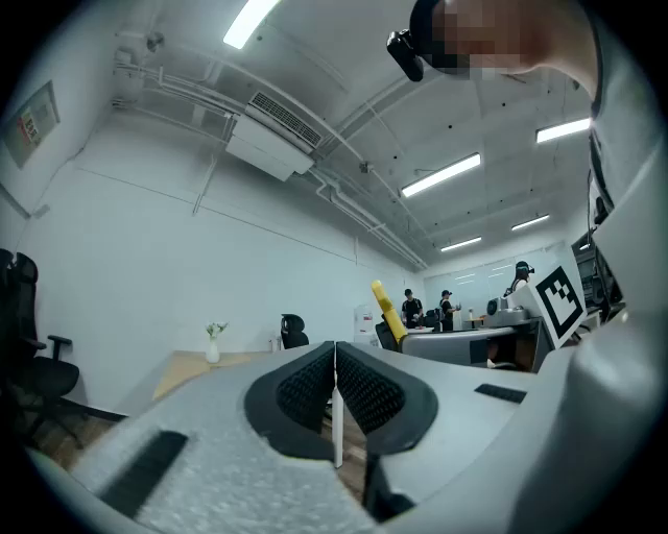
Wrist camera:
Between the knife located at <385, 306> and pixel <463, 161>, the one more in the foreground is the knife located at <385, 306>.
Between pixel <334, 223> and pixel <408, 240>, the one more in the foreground is pixel <334, 223>.
Between pixel <358, 240> and pixel <333, 226>, the one more in the foreground is pixel <333, 226>.
Between pixel <286, 319> and pixel <479, 225>, the one more in the foreground is pixel <286, 319>.
The 3D distance between the knife located at <385, 306> and pixel <408, 240> comes to 17 ft.
Between pixel <286, 319> and pixel <333, 226>, the distance is 6 ft.
